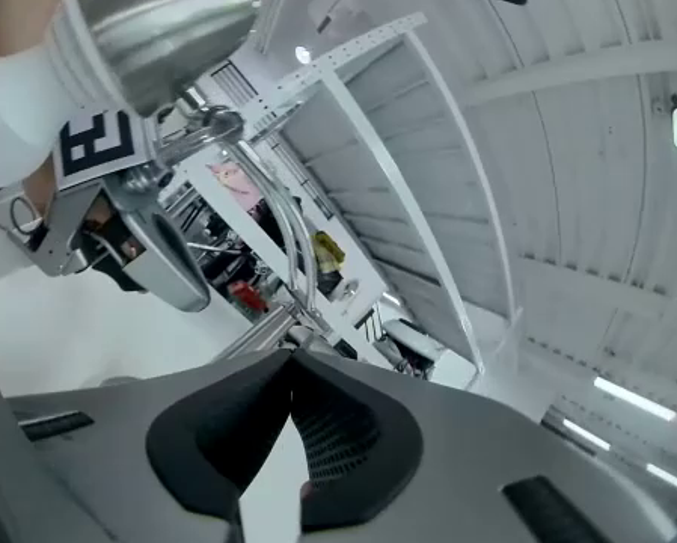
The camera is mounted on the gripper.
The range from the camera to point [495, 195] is 183.1 centimetres.
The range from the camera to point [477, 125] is 149.4 centimetres.
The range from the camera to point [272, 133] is 91.2 centimetres.
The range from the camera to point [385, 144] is 111.3 centimetres.
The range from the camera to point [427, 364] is 111.5 centimetres.
